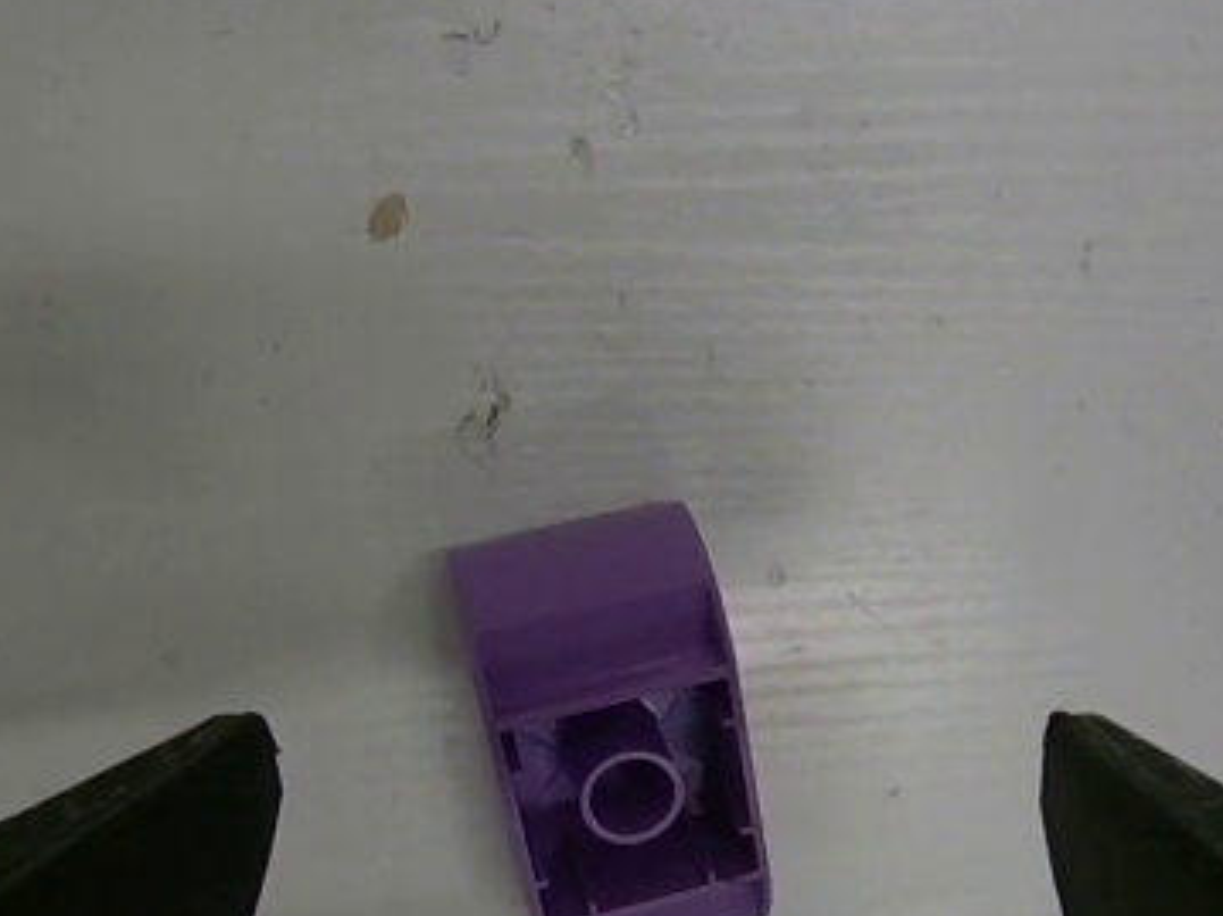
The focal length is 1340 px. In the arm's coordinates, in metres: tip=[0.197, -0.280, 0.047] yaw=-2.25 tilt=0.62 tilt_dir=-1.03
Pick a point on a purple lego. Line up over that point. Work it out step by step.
Purple lego: at (597, 631)
Going straight down, the gripper lands at: (627, 700)
Error right in the image ~ -0.003 m
Error up in the image ~ 0.007 m
Image right, in the arm's axes = (cos(yaw), sin(yaw)) = (cos(-2.25), sin(-2.25)) = (-0.628, -0.778)
Image up, in the arm's axes = (-sin(yaw), cos(yaw)) = (0.778, -0.628)
Move = error right * image right + error up * image up = -0.003 * (-0.628, -0.778) + 0.007 * (0.778, -0.628) = (0.007, -0.002) m
New position = tip + move = (0.197, -0.280) + (0.007, -0.002) = (0.204, -0.282) m
Length of the move = sqrt(0.007**2 + (-0.002)**2) = 0.007 m
Lined up before moving (within 0.02 m)? 0.007 < 0.02, so yes
